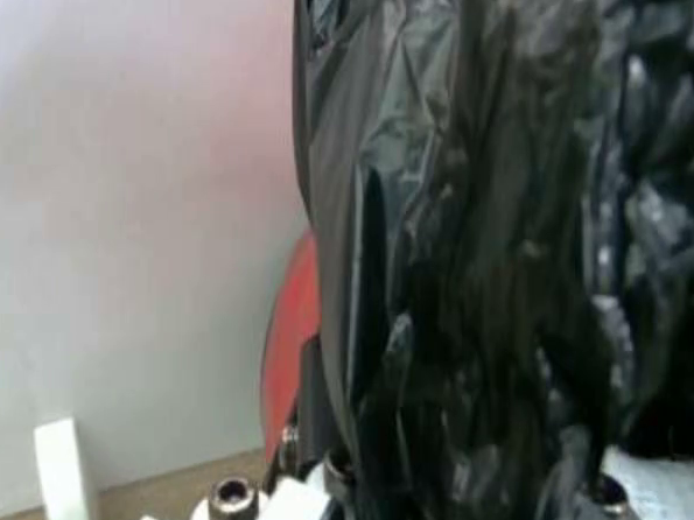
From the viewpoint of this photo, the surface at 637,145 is 6.3 centimeters away.
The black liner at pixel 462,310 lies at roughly 7.2 centimeters from the camera.
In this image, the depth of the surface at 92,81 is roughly 23.6 centimeters.
